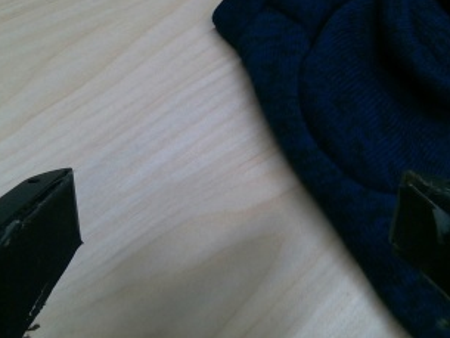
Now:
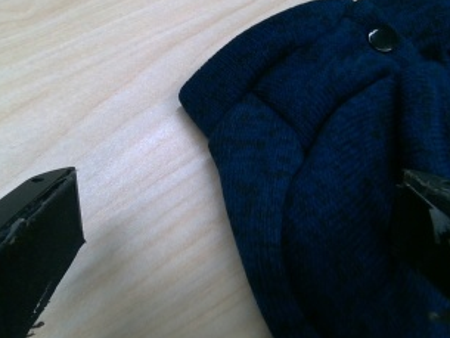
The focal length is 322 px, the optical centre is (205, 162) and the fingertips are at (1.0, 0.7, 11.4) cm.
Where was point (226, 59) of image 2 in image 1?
out of view
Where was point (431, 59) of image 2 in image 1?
out of view
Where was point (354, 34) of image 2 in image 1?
out of view
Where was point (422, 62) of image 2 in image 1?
out of view
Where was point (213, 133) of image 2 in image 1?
[241, 37]
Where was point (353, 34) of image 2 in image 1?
out of view
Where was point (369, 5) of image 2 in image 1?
out of view
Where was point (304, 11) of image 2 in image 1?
out of view
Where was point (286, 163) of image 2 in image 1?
[298, 46]
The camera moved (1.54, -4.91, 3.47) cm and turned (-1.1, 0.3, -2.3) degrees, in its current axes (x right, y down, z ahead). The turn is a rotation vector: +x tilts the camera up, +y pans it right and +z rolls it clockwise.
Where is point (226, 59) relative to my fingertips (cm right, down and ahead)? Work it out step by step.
Match in image 1: out of view, so can't triangulate
Depth by eye ~ 12.0 cm
Right of the camera = (x - centre x) * depth / focal length = (226 - 205) * 12.0 / 322 = 0.8 cm
Down from the camera = (y - centre y) * depth / focal length = (59 - 162) * 12.0 / 322 = -3.8 cm
From the fingertips = (right, down, depth) - fingertips = (0.8, -3.8, 12.0) - (1.0, 0.7, 11.4) = (-0.2, -4.5, 0.6) cm
Would closing now pinch that exact spot? no
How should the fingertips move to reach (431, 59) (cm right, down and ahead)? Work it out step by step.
Match in image 1: out of view, so can't triangulate
Depth by eye ~ 11.4 cm
Right of the camera = (x - centre x) * depth / focal length = (431 - 205) * 11.4 / 322 = 8.0 cm
Down from the camera = (y - centre y) * depth / focal length = (59 - 162) * 11.4 / 322 = -3.6 cm
From the fingertips = (right, down, depth) - fingertips = (8.0, -3.6, 11.4) - (1.0, 0.7, 11.4) = (7.0, -4.3, 0.0) cm
Would closing now pinch that exact spot? no
